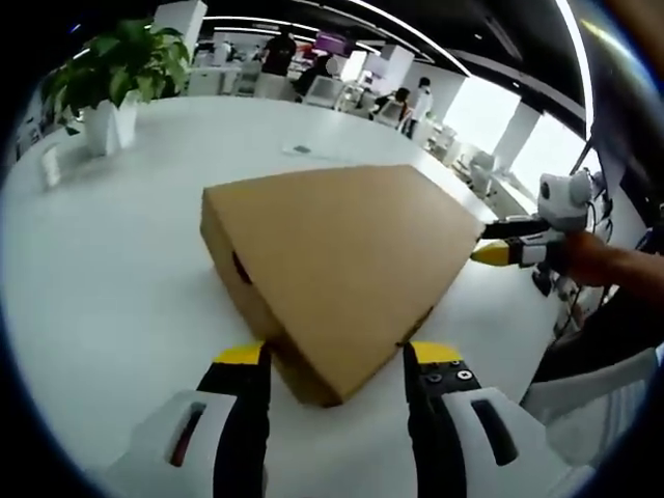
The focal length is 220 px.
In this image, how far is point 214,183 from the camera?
0.908ft

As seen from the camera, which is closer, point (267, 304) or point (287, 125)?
point (267, 304)

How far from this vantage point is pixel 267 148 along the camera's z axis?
0.402m

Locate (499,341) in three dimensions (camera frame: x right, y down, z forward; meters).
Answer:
(0.243, 0.142, 0.246)

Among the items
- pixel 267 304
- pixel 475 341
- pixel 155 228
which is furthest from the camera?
pixel 475 341

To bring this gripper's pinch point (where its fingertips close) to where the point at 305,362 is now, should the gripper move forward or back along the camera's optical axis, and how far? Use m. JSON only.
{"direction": "back", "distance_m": 0.037}

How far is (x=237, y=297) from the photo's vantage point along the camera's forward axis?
12.7 cm

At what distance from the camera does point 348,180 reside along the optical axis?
195mm

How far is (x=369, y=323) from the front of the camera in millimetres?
107

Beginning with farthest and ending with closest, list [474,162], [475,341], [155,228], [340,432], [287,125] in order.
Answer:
[474,162], [287,125], [475,341], [155,228], [340,432]

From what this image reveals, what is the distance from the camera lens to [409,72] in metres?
4.697

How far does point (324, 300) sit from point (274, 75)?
2829 millimetres

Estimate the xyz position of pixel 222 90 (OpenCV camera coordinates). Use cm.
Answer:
(-162.6, -218.6, 214.1)

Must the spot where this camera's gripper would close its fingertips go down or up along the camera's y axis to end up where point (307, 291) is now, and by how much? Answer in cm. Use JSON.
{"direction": "up", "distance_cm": 2.9}

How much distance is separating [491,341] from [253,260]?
0.323 m

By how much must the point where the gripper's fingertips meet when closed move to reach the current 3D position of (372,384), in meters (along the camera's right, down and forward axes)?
(0.032, 0.070, 0.043)

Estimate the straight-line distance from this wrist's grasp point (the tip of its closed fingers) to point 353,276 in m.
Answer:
0.036

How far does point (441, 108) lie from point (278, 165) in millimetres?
5947

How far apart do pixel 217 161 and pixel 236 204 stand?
0.271m

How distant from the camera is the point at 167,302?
148 millimetres

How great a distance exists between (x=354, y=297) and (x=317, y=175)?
0.114 metres

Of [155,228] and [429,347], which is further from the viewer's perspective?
[155,228]

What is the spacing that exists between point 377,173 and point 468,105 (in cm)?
599.7

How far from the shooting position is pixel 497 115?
3459 millimetres

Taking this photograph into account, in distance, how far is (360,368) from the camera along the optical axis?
0.292 ft

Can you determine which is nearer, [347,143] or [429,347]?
[429,347]

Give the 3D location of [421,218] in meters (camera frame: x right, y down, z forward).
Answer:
(0.078, -0.029, 0.199)
